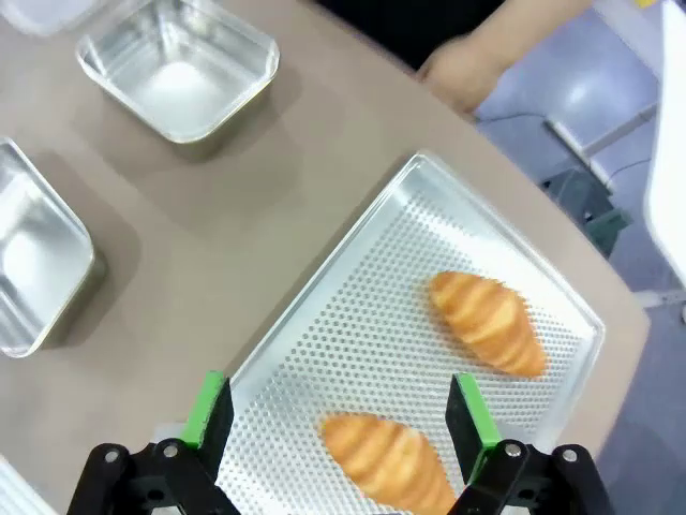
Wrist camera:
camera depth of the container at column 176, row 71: 34.6 cm.
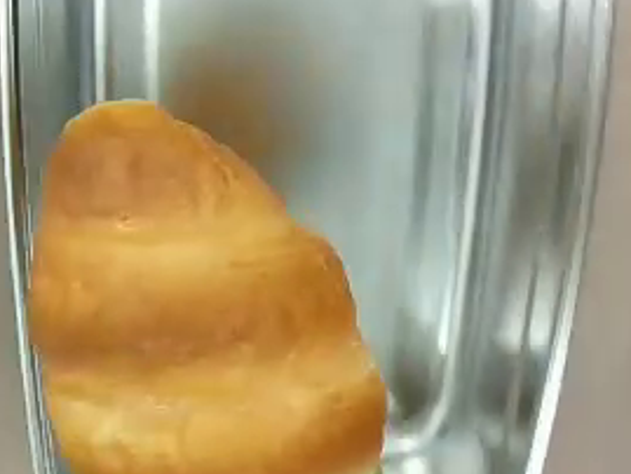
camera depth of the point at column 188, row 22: 21.3 cm.
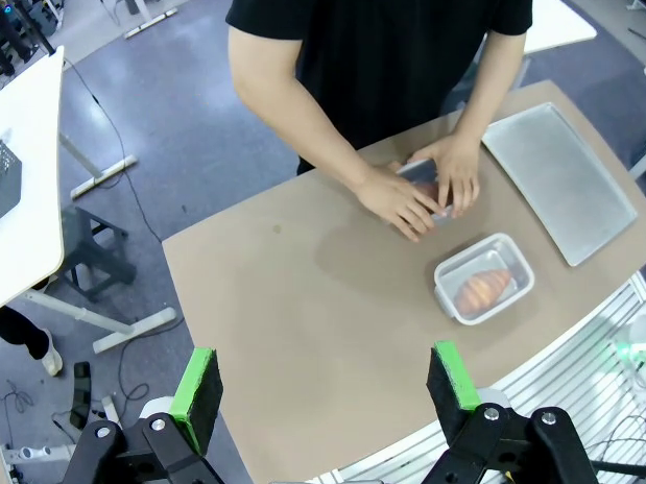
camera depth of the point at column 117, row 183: 199.8 cm.
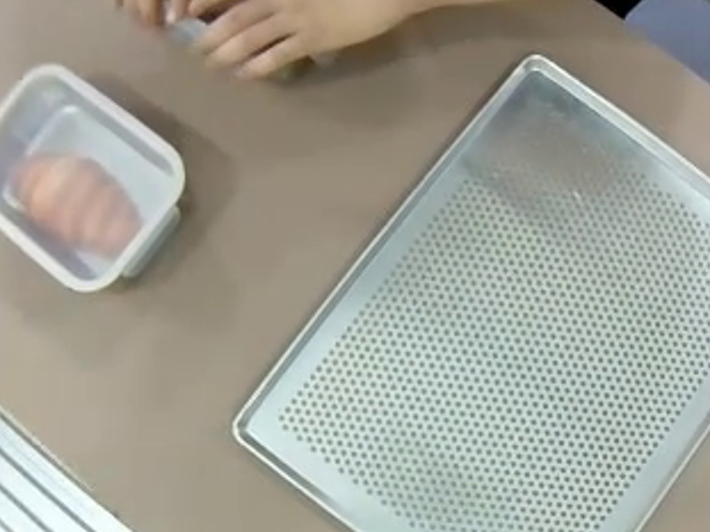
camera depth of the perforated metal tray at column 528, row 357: 63.7 cm.
